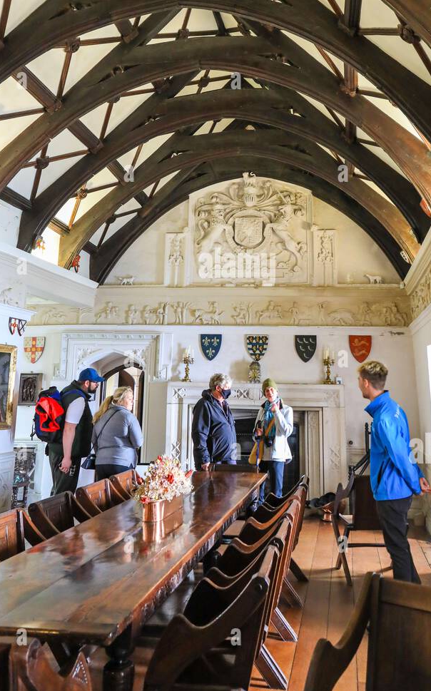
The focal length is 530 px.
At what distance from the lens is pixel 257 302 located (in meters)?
9.96

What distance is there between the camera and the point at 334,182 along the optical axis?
28.5ft

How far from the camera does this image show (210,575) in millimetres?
2779

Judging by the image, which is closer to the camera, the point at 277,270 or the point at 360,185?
the point at 360,185

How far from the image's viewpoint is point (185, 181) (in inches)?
412

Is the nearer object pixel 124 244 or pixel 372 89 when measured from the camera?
pixel 372 89

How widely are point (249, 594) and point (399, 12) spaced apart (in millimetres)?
4220

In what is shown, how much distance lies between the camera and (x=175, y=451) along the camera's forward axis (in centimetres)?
925

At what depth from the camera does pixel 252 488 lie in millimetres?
5029

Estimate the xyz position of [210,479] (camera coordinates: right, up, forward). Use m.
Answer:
(-0.04, -1.34, 5.52)

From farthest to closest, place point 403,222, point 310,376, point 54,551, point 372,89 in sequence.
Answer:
1. point 310,376
2. point 403,222
3. point 372,89
4. point 54,551

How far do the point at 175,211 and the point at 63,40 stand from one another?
529cm

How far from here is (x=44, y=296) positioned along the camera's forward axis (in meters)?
9.16

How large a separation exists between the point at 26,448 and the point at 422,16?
32.1ft

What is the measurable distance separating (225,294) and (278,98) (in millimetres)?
3648

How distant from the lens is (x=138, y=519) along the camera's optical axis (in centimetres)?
390

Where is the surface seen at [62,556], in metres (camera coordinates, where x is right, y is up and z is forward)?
(-0.82, -1.12, 2.99)

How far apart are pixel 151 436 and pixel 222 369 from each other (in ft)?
5.89

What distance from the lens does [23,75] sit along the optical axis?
6.10 m

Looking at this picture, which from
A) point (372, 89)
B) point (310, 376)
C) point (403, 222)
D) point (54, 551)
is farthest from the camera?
point (310, 376)

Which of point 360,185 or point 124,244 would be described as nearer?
point 360,185

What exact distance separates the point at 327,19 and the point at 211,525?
493 centimetres

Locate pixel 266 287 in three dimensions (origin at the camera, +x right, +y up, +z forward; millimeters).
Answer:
(973, 1125, 9979)
